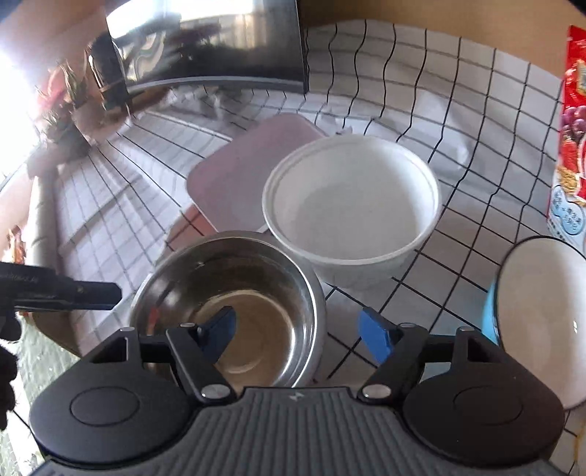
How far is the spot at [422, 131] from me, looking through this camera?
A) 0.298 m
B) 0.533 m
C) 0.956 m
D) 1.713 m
A)
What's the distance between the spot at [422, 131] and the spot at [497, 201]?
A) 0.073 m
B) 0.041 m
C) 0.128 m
C)
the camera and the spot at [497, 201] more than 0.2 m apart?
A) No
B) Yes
B)
